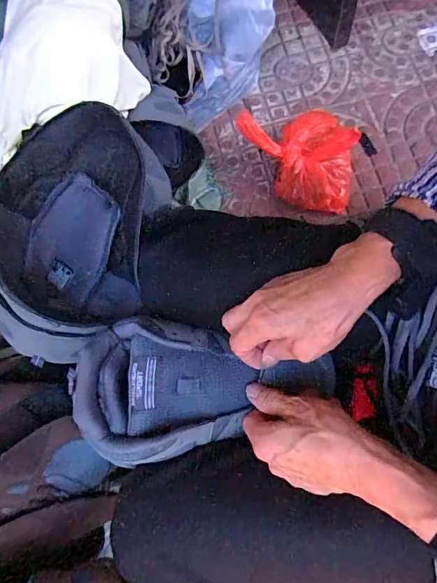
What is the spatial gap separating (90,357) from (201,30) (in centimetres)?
74.7

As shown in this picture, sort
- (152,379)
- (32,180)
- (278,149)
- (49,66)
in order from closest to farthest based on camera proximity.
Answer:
(152,379) < (32,180) < (49,66) < (278,149)

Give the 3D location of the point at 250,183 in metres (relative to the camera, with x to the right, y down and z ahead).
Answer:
(0.067, -0.223, 0.834)

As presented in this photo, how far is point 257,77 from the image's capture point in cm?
92.2

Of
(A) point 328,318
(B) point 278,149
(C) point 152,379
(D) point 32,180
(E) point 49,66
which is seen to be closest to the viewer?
(A) point 328,318

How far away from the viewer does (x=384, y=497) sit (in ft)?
0.833

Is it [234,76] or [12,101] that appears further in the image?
[234,76]

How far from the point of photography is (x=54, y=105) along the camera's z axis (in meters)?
0.655

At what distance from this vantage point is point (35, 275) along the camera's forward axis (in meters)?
0.431

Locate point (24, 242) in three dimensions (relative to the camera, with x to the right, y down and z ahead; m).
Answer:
(-0.206, -0.051, 0.427)

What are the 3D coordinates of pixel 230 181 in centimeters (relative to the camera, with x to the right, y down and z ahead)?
(2.5, -22.8, 83.8)

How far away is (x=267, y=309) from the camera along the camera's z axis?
0.987ft

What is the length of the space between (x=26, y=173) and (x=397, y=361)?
0.398m

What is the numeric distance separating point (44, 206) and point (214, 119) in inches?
22.63

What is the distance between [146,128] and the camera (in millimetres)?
752

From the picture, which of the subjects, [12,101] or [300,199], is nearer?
[12,101]

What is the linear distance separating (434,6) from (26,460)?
4.066 ft

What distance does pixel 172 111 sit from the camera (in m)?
0.757

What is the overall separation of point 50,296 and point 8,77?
40.9 centimetres

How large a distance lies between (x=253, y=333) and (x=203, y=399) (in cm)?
7.8

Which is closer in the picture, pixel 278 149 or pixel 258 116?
pixel 278 149

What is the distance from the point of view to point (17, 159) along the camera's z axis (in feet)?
1.329

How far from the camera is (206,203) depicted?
807 millimetres
